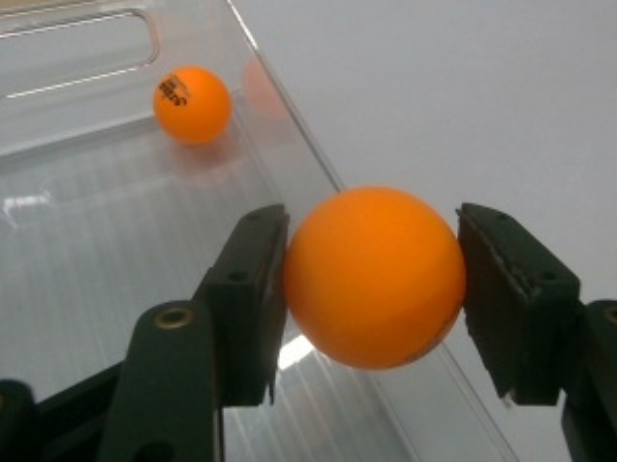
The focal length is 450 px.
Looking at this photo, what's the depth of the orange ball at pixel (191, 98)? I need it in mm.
around 221 millimeters
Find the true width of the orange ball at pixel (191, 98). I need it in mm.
around 37 millimeters
